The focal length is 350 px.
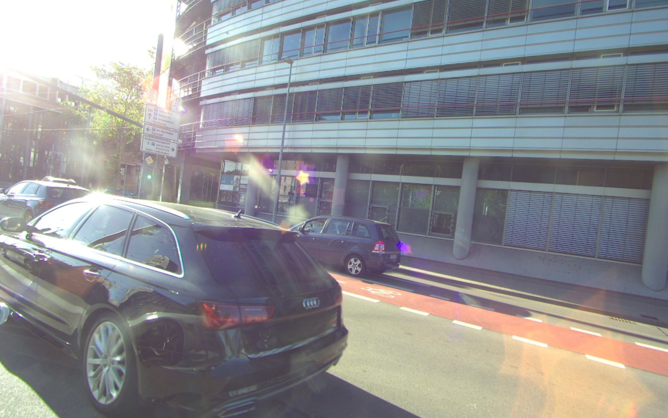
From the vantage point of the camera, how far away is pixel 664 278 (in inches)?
429

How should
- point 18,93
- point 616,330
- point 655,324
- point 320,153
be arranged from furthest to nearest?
point 18,93 → point 320,153 → point 655,324 → point 616,330

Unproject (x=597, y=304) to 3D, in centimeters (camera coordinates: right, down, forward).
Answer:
(751, 262, 982)

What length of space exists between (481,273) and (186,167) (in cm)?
2256

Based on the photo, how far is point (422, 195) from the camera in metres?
15.9

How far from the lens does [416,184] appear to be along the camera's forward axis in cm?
1572

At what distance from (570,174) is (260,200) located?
15369 mm

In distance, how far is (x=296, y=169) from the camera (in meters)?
19.5

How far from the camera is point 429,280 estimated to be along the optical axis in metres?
11.4

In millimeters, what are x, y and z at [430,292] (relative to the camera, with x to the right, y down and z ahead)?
(2505, 2094, 9034)

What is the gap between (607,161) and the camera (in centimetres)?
1208

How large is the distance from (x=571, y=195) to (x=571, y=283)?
3110 mm

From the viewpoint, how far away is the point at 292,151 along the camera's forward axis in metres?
18.1

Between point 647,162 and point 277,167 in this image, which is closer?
point 647,162

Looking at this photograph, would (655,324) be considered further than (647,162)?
No

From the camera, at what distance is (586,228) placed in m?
12.5

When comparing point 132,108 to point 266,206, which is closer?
point 266,206

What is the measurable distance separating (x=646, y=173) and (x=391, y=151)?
29.4 ft

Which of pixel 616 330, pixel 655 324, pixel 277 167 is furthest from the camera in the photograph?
pixel 277 167

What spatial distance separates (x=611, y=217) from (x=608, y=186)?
42.3 inches

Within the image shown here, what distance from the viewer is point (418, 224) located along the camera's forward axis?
15619mm

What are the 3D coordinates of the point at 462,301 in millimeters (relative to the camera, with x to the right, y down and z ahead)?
(3087, 2150, 8326)

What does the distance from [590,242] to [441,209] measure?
5.48m
